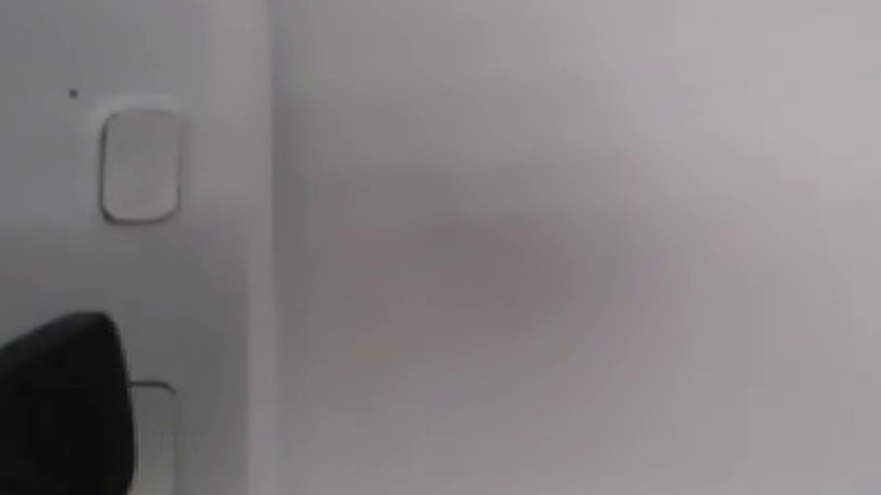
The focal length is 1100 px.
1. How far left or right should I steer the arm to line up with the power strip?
7.8 cm to the left.
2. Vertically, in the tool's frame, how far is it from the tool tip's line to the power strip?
1.8 cm up.
